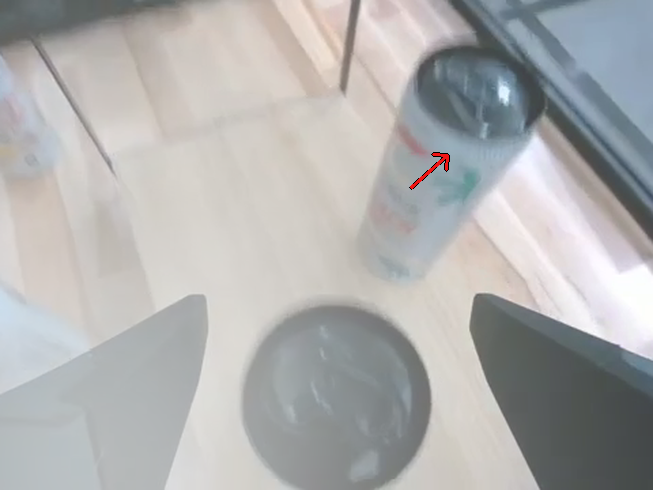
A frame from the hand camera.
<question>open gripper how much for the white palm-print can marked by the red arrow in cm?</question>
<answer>5.0 cm, roughly.</answer>
